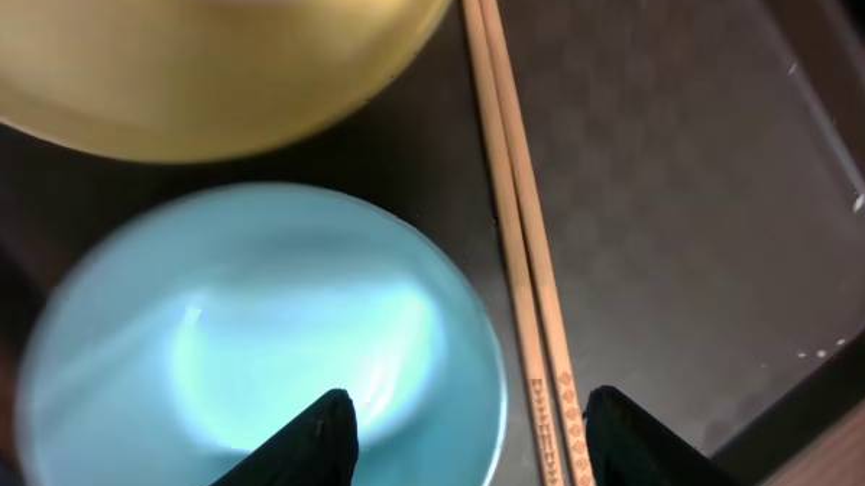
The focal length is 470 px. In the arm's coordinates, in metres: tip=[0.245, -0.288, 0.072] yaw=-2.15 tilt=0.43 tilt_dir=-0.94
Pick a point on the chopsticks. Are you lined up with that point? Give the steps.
Chopsticks: pixel (522, 261)
Where the gripper would land: (432, 334)
Error right in the picture: about 0.033 m
Error up in the picture: about 0.025 m
Picture right, in the arm's axes = (cos(yaw), sin(yaw)) = (cos(-2.15), sin(-2.15)) = (-0.547, -0.837)
Picture up, in the arm's axes = (-sin(yaw), cos(yaw)) = (0.837, -0.547)
Move = error right * picture right + error up * picture up = 0.033 * (-0.547, -0.837) + 0.025 * (0.837, -0.547) = (0.003, -0.041) m
Goal = tip + move = (0.245, -0.288) + (0.003, -0.041) = (0.248, -0.329) m
Length of the move = sqrt(0.003^2 + (-0.041)^2) = 0.041 m
Lined up (within 0.02 m)? 0.041 >= 0.02, so no
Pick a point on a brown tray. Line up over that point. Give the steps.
Brown tray: pixel (695, 203)
Where the gripper would land: (432, 334)
Error right in the picture: about 0.101 m
Error up in the picture: about 0.046 m
Picture right, in the arm's axes = (cos(yaw), sin(yaw)) = (cos(-2.15), sin(-2.15)) = (-0.547, -0.837)
Picture up, in the arm's axes = (-sin(yaw), cos(yaw)) = (0.837, -0.547)
Move = error right * picture right + error up * picture up = 0.101 * (-0.547, -0.837) + 0.046 * (0.837, -0.547) = (-0.017, -0.110) m
Goal = tip + move = (0.245, -0.288) + (-0.017, -0.110) = (0.228, -0.398) m
Length of the move = sqrt((-0.017)^2 + (-0.110)^2) = 0.111 m
Lined up before the move (within 0.02 m)? 0.111 >= 0.02, so no
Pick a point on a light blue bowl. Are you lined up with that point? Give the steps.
Light blue bowl: pixel (248, 346)
Where the gripper would land: (432, 334)
Error right in the picture: about -0.062 m
Error up in the picture: about -0.004 m
Picture right, in the arm's axes = (cos(yaw), sin(yaw)) = (cos(-2.15), sin(-2.15)) = (-0.547, -0.837)
Picture up, in the arm's axes = (-sin(yaw), cos(yaw)) = (0.837, -0.547)
Move = error right * picture right + error up * picture up = -0.062 * (-0.547, -0.837) + (-0.004) * (0.837, -0.547) = (0.031, 0.054) m
Goal = tip + move = (0.245, -0.288) + (0.031, 0.054) = (0.276, -0.234) m
Length of the move = sqrt(0.031^2 + 0.054^2) = 0.062 m
Lined up (within 0.02 m)? 0.062 >= 0.02, so no
